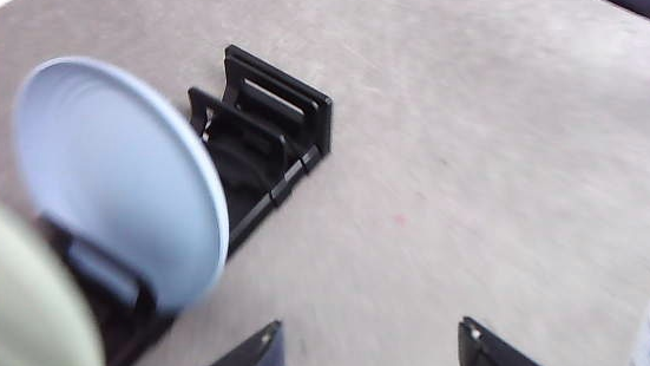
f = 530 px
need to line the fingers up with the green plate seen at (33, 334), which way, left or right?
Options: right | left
left
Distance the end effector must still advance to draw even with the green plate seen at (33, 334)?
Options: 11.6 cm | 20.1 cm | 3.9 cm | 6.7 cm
20.1 cm
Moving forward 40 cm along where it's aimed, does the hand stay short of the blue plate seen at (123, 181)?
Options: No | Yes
No
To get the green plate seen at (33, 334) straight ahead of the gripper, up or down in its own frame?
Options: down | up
down
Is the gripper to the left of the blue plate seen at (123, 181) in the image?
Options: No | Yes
No
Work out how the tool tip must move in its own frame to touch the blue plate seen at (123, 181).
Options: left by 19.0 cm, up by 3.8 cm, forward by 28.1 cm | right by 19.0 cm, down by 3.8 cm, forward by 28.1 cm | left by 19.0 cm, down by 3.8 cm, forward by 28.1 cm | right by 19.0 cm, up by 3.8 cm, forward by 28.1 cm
left by 19.0 cm, down by 3.8 cm, forward by 28.1 cm
